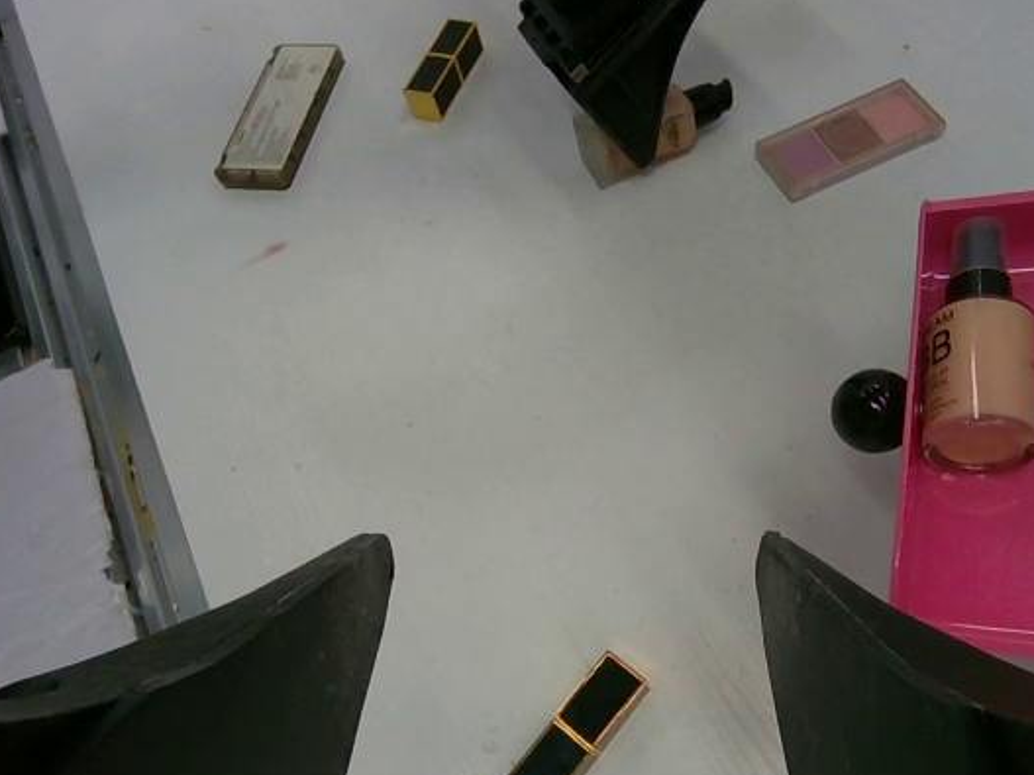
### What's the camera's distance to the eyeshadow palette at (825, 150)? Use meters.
Depth: 0.462 meters.

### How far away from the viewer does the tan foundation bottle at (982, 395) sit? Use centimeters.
The tan foundation bottle at (982, 395) sits about 24.6 centimeters away.

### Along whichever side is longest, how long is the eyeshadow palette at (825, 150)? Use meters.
Somewhere around 0.109 meters.

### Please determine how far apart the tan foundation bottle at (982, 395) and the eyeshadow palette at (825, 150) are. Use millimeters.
Around 275 millimeters, point to point.

